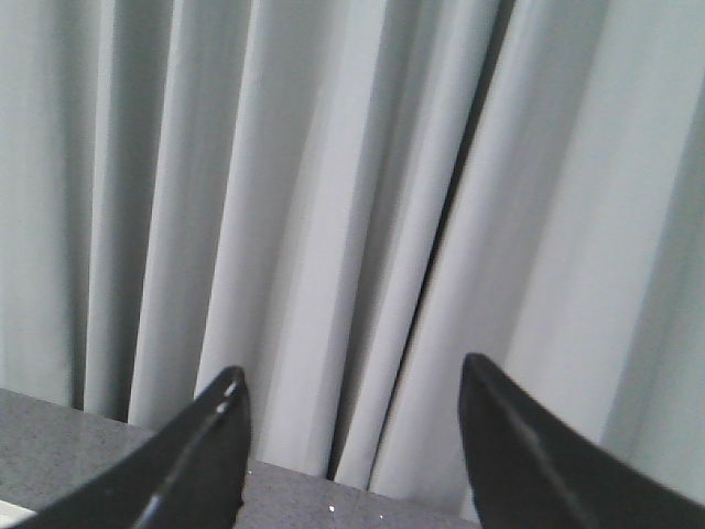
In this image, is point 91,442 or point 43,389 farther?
point 43,389

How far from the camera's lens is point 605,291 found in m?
0.598

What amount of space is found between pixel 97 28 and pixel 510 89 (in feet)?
1.609

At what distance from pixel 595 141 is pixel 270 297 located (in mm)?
422

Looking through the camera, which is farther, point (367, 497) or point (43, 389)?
point (43, 389)

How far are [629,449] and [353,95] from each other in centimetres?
53.1

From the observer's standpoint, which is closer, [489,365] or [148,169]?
[489,365]

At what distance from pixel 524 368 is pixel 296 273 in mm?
297

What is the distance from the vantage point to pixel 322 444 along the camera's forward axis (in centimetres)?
66.9

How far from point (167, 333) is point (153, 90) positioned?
30.9cm

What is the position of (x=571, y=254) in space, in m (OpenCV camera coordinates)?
(0.252, 0.002, 0.619)

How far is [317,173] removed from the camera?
0.635 meters

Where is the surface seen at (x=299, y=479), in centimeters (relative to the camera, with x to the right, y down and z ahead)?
(-6.0, 27.4, 65.5)

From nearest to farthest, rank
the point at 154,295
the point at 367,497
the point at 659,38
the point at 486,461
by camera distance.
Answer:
the point at 486,461, the point at 659,38, the point at 367,497, the point at 154,295

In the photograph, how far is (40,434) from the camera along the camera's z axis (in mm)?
649

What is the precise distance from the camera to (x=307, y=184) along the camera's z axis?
650 millimetres

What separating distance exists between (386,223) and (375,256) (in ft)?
0.138

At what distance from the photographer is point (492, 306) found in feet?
2.134

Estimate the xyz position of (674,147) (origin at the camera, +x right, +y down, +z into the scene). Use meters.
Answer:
(0.331, -0.107, 0.557)

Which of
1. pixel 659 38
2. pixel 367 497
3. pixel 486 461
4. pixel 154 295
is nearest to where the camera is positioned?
pixel 486 461

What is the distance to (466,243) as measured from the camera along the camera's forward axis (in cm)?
60.5

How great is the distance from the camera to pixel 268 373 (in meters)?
0.709

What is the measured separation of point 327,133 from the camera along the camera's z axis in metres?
0.620
